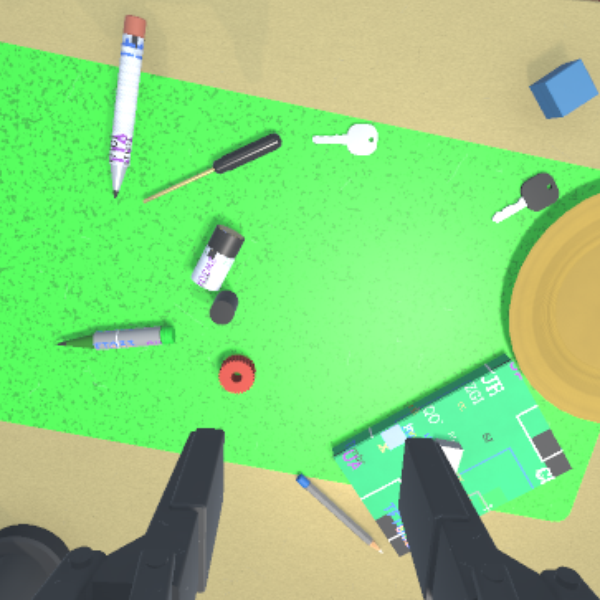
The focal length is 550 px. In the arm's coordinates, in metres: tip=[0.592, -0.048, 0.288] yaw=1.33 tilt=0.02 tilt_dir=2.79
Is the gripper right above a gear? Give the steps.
Gear: pixel (240, 367)
Where the gripper would land: (299, 261)
Error right in the image ≈ -0.047 m
Error up in the image ≈ -0.093 m
Image right, in the arm's axes = (cos(yaw), sin(yaw)) = (cos(1.33), sin(1.33)) = (0.238, 0.971)
Image up, in the arm's axes = (-sin(yaw), cos(yaw)) = (-0.971, 0.238)
Move = error right · image right + error up · image up = -0.047 · (0.238, 0.971) + (-0.093) · (-0.971, 0.238) = (0.079, -0.068) m
New position = tip + move = (0.592, -0.048) + (0.079, -0.068) = (0.671, -0.116) m
Length of the move = √(0.079² + (-0.068)²) = 0.104 m
Lined up (within 0.02 m)? 0.104 ≥ 0.02, so no
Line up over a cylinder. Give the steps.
Cylinder: pixel (223, 308)
Where the gripper would land: (299, 261)
Error right in the image ≈ -0.061 m
Error up in the image ≈ -0.034 m
Image right, in the arm's axes = (cos(yaw), sin(yaw)) = (cos(1.33), sin(1.33)) = (0.238, 0.971)
Image up, in the arm's axes = (-sin(yaw), cos(yaw)) = (-0.971, 0.238)
Move = error right · image right + error up · image up = -0.061 · (0.238, 0.971) + (-0.034) · (-0.971, 0.238) = (0.018, -0.067) m
New position = tip + move = (0.592, -0.048) + (0.018, -0.067) = (0.610, -0.115) m
Length of the move = √(0.018² + (-0.067)²) = 0.069 m
Lined up to begin with (within 0.02 m)? 0.069 ≥ 0.02, so no
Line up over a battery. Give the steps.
Battery: pixel (217, 258)
Where the gripper would land: (299, 261)
Error right in the image ≈ -0.068 m
Error up in the image ≈ 0.005 m
Image right, in the arm's axes = (cos(yaw), sin(yaw)) = (cos(1.33), sin(1.33)) = (0.238, 0.971)
Image up, in the arm's axes = (-sin(yaw), cos(yaw)) = (-0.971, 0.238)
Move = error right · image right + error up · image up = -0.068 · (0.238, 0.971) + 0.005 · (-0.971, 0.238) = (-0.021, -0.065) m
New position = tip + move = (0.592, -0.048) + (-0.021, -0.065) = (0.571, -0.113) m
Length of the move = √((-0.021)² + (-0.065)²) = 0.068 m
Lined up to begin with (within 0.02 m)? 0.068 ≥ 0.02, so no
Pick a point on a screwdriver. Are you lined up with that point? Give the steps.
Screwdriver: pixel (232, 161)
Where the gripper would land: (299, 261)
Error right in the image ≈ -0.058 m
Error up in the image ≈ 0.082 m
Image right, in the arm's axes = (cos(yaw), sin(yaw)) = (cos(1.33), sin(1.33)) = (0.238, 0.971)
Image up, in the arm's axes = (-sin(yaw), cos(yaw)) = (-0.971, 0.238)
Move = error right · image right + error up · image up = -0.058 · (0.238, 0.971) + 0.082 · (-0.971, 0.238) = (-0.093, -0.037) m
New position = tip + move = (0.592, -0.048) + (-0.093, -0.037) = (0.499, -0.085) m
Length of the move = √((-0.093)² + (-0.037)²) = 0.100 m
Lined up (within 0.02 m)? 0.100 ≥ 0.02, so no
